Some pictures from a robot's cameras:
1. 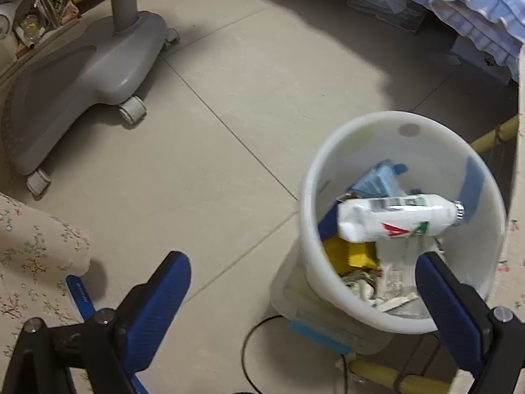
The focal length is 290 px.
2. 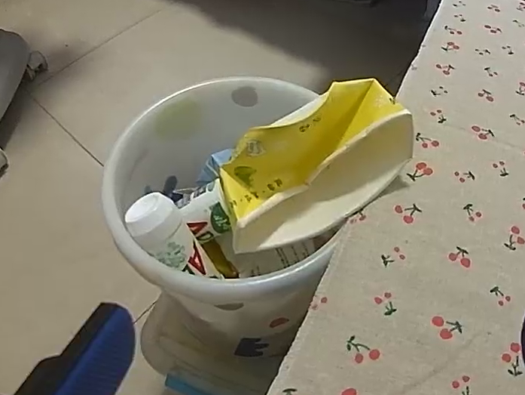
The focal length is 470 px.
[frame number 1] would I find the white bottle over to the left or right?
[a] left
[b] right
b
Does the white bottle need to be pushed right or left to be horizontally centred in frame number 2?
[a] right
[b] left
a
